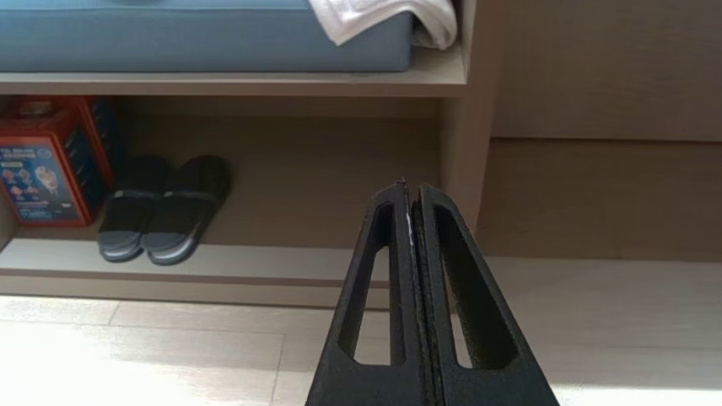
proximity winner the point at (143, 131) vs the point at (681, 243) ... the point at (681, 243)
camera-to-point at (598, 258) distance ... 40.0 inches
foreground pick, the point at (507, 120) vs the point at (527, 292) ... the point at (527, 292)
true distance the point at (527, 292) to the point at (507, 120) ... 18.7 inches
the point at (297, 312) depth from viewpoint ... 37.1 inches
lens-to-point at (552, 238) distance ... 41.6 inches
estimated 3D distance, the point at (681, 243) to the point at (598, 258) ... 6.7 inches
